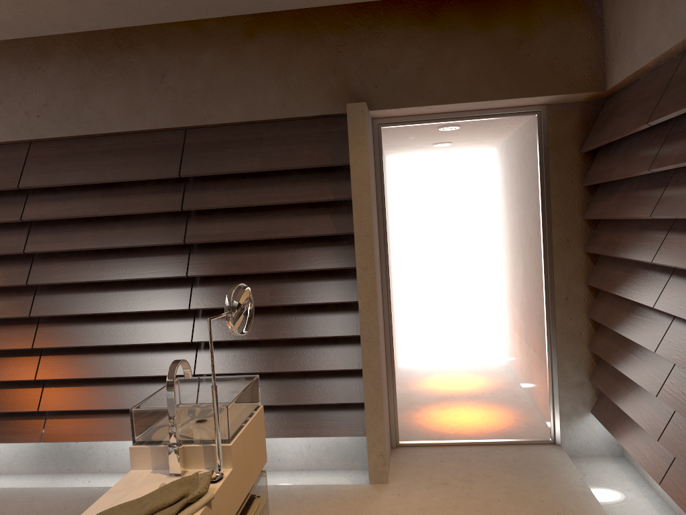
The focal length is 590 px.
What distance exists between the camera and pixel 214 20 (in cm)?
336

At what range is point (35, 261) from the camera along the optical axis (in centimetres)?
356

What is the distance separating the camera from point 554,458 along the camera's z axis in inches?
132

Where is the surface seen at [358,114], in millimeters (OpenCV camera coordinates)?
(77, -734, 3049)

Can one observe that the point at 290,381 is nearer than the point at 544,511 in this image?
No

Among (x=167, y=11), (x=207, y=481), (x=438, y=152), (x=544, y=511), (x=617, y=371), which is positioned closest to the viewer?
(x=207, y=481)

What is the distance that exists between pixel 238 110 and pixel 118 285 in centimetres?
125

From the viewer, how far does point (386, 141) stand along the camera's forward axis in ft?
11.7

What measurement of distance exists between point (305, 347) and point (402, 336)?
62 cm

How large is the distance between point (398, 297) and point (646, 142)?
159 centimetres

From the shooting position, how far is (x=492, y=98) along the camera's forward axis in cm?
321

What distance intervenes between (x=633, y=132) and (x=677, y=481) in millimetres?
1475

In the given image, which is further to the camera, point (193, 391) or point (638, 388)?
point (638, 388)

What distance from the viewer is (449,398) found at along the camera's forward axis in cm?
361

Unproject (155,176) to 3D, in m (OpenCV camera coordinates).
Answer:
(-1.07, -0.46, 3.37)

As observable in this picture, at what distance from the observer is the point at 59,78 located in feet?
11.4

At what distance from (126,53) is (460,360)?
2.66 m

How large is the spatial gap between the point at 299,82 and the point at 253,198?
0.70 m

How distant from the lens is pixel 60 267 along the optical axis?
11.5ft

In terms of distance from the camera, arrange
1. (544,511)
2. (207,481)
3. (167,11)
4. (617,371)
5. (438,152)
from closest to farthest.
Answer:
(207,481) < (544,511) < (167,11) < (617,371) < (438,152)

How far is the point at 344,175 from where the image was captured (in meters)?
3.32

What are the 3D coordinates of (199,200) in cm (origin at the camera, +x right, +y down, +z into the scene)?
(-82, -32, 337)

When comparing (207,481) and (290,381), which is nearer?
(207,481)
